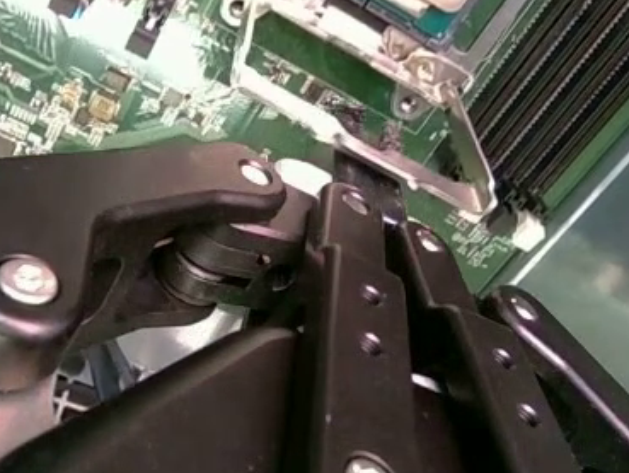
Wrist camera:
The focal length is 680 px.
The z-distance from the camera to the spot at 74,280 is seven centimetres.
The cpu cover seen at 333,12 has a depth from the camera of eighteen centimetres.
The spot at 208,376 sits eight centimetres from the camera.
The distance from the camera to the spot at 495,171 exceeds that to the spot at 502,330 by ten centimetres.
From the lens, the spot at 423,301 is about eleven centimetres away.
From the lens, the spot at 508,306 is about twelve centimetres away.
